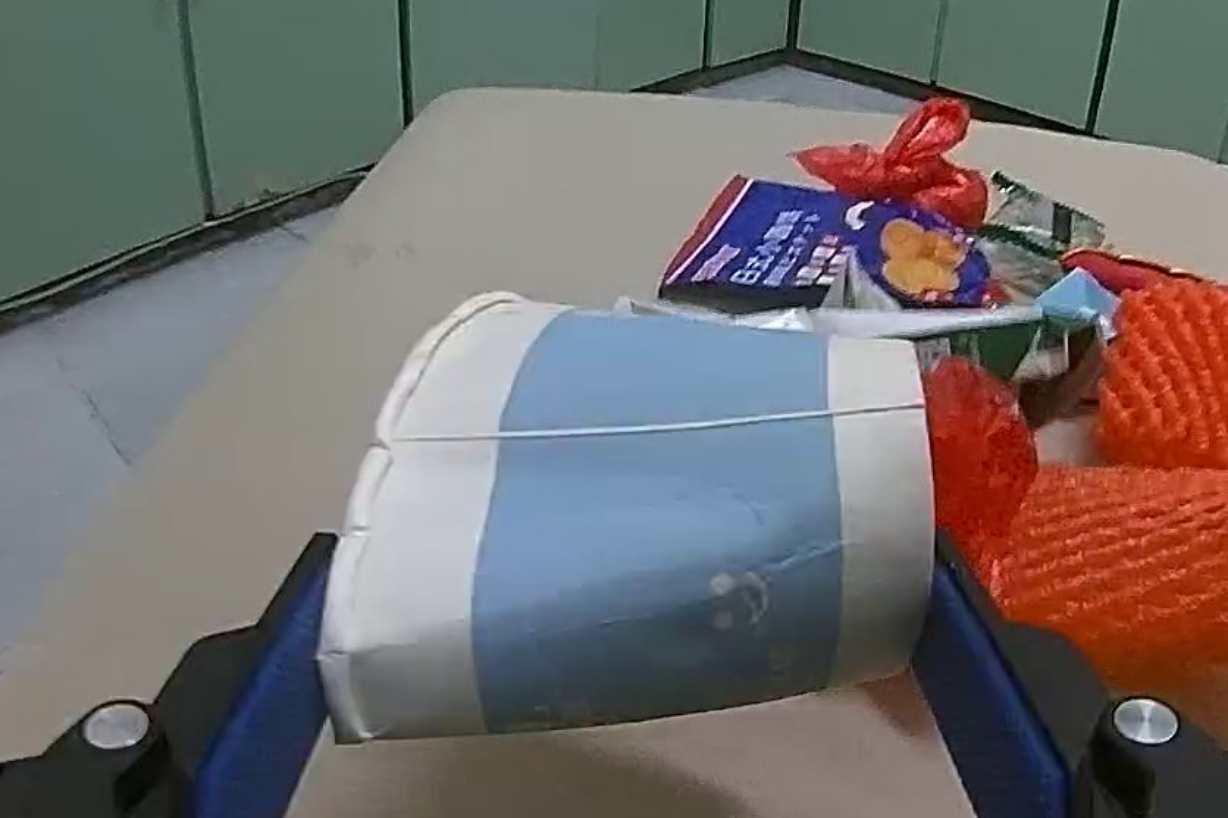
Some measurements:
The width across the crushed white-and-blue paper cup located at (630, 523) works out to 73mm.
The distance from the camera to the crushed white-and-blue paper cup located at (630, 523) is 105mm.
